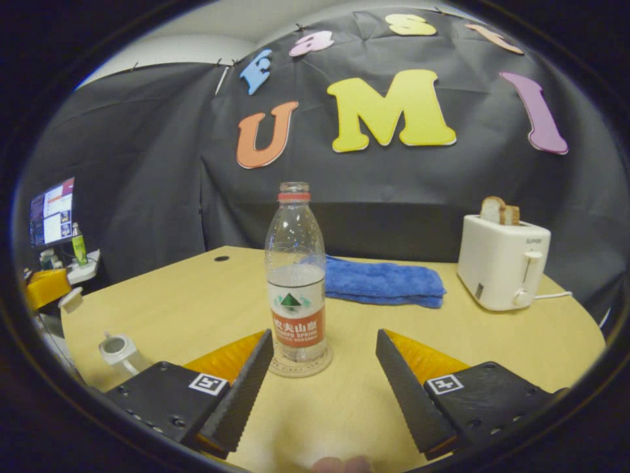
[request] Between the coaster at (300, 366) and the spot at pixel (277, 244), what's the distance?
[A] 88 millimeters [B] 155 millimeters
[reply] [B] 155 millimeters
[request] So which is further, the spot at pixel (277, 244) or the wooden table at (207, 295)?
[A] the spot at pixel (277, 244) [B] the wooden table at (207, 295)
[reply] [B] the wooden table at (207, 295)
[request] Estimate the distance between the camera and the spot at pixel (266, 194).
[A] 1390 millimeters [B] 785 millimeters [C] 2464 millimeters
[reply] [B] 785 millimeters
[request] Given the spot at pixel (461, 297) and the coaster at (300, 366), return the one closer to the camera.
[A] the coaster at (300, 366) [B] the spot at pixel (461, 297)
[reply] [A] the coaster at (300, 366)
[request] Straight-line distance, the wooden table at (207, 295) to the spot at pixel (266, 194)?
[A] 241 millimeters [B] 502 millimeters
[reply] [B] 502 millimeters
